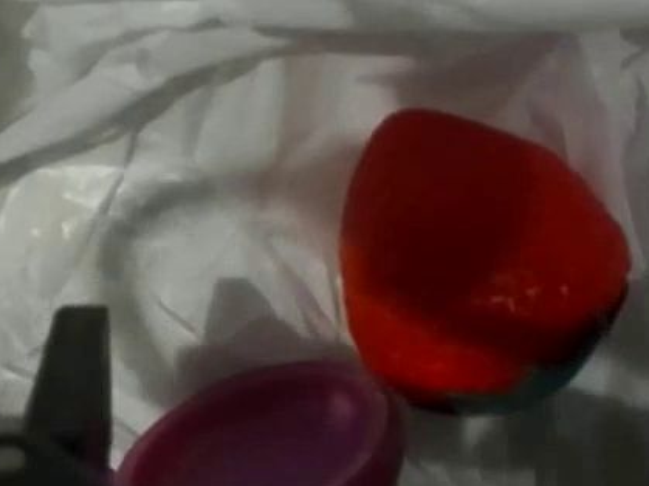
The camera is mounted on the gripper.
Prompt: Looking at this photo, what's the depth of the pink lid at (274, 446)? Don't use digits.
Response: Nineteen centimetres.

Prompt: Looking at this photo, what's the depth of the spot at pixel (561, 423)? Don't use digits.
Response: Twenty-two centimetres.

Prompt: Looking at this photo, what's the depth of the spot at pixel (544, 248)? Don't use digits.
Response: Seventeen centimetres.

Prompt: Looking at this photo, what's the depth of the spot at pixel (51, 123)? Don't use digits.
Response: Twenty centimetres.

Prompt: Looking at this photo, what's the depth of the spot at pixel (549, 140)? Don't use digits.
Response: Twenty centimetres.

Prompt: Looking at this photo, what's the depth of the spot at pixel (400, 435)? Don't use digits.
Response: Nineteen centimetres.

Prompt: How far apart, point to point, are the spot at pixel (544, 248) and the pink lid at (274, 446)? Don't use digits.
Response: Six centimetres.

